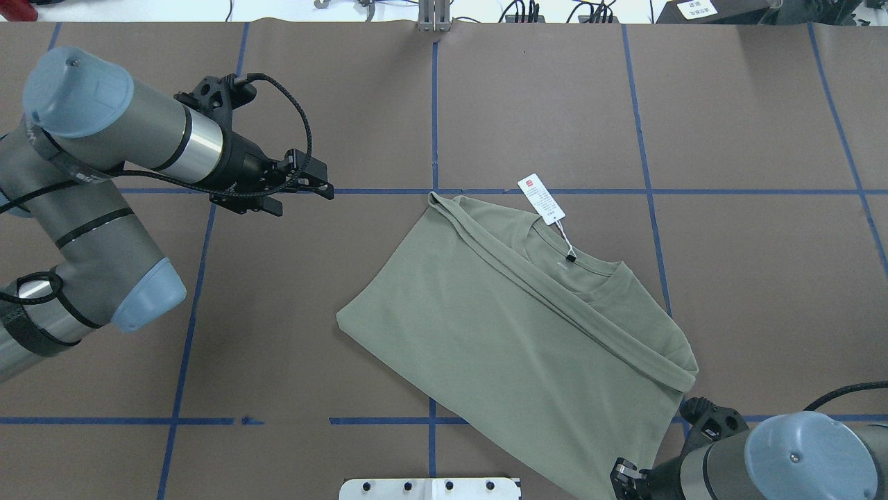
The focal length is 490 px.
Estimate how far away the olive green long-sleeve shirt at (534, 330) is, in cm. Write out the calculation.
Edges: (395, 233), (673, 426)
Real size ~ 54.4 cm
Size in the image = sqrt((673 - 395)**2 + (426 - 233)**2) = 338 px
Depth = focal length * real size / size in the image = 490 * 54.4 / 338 = 78.9 cm
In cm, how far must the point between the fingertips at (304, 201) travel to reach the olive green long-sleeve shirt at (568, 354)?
47.6
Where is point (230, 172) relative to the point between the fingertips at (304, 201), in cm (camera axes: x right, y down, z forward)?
-3.6, -1.7, -15.5
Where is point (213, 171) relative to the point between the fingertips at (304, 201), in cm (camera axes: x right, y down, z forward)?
-4.9, -1.6, -16.7
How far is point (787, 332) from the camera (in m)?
0.814
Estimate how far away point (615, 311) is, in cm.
81.7
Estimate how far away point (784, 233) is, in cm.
87.1
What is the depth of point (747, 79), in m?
0.991
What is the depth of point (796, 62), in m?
1.014
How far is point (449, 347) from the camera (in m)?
0.784
